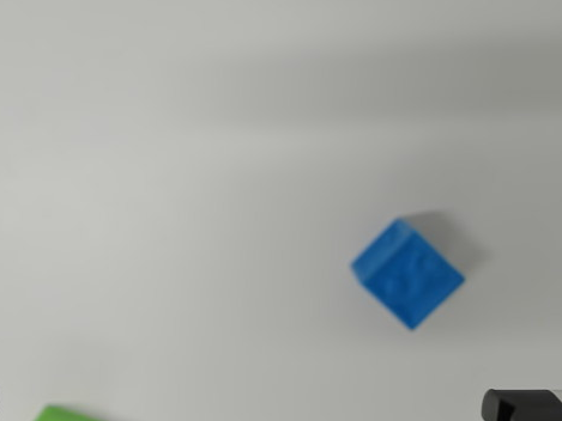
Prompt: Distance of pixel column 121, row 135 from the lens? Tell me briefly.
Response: Its depth is about 0.439 m.

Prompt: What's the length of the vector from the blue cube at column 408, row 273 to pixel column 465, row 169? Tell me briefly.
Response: Looks like 0.105 m.

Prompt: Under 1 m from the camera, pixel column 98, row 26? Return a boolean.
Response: true

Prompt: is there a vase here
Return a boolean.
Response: false

